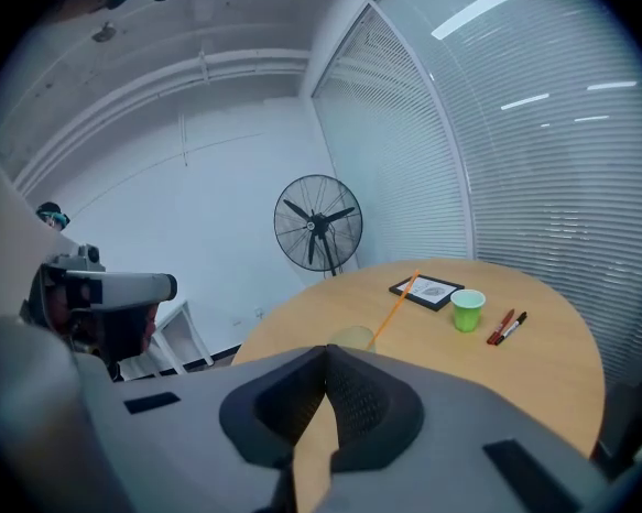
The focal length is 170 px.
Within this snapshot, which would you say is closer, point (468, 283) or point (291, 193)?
point (468, 283)

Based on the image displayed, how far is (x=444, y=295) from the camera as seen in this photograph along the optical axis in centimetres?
41.5

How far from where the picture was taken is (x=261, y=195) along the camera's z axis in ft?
5.012

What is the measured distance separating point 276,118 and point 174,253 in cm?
172.0

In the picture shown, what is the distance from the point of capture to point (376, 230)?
1.262m

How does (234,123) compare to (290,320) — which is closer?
(290,320)

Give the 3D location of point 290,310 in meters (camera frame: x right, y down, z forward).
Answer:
(-0.123, 0.215, 0.634)

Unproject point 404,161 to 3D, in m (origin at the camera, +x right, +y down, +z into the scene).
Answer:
(0.473, -0.549, 0.821)

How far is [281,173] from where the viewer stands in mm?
1565

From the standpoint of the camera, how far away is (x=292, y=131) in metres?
1.548

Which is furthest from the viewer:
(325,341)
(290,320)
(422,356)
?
(290,320)

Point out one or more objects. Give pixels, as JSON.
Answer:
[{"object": "stick", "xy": [400, 299]}]

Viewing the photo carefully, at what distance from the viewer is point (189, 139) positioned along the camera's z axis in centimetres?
122.5

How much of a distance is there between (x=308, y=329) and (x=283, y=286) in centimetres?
125.8

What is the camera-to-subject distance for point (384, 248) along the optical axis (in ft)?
4.033

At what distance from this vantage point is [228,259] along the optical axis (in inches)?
58.20

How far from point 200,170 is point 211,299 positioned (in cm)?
126.1

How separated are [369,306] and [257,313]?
1.428 m
